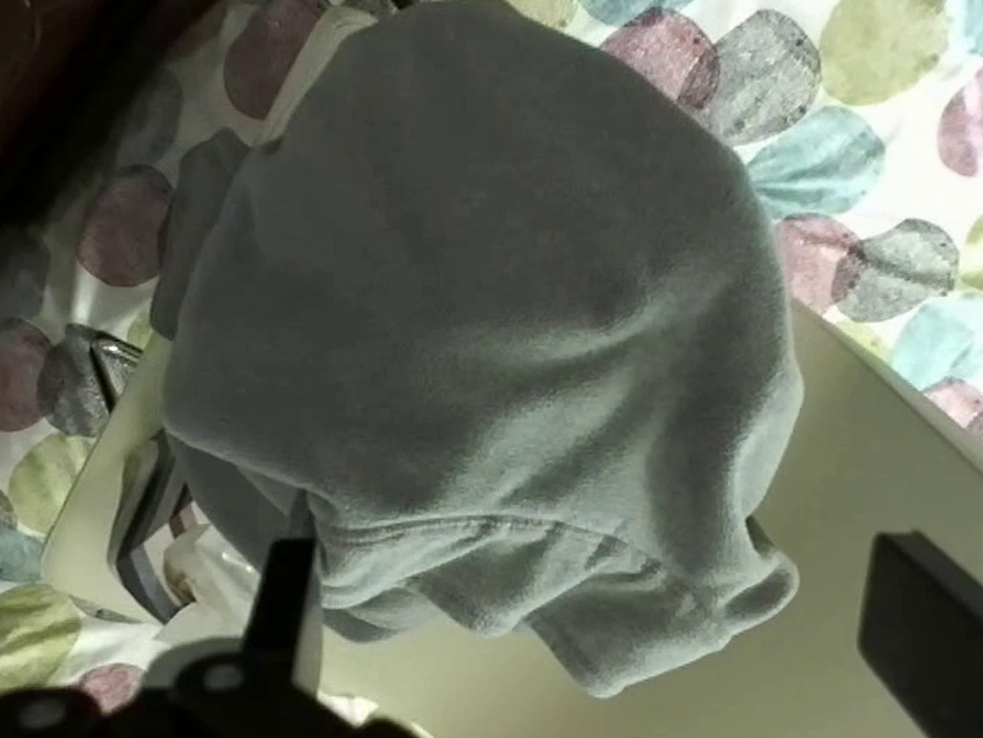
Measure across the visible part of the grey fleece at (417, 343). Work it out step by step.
Actual size ≈ 21.0 cm
Opposite edges: (174, 338), (791, 352)
Size in pixels = √((791 - 174)² + (352 - 338)²) = 617 px
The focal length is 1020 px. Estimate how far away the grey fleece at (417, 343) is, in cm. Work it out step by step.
Distance from the camera = focal length × actual size / size in pixels = 1020 × 21.0 / 617 = 34.7 cm
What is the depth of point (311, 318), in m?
0.346
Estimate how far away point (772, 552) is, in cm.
36.9
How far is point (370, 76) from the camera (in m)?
0.360
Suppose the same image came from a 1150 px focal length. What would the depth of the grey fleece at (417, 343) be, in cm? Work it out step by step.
Distance from the camera = focal length × actual size / size in pixels = 1150 × 21.0 / 617 = 39.1 cm
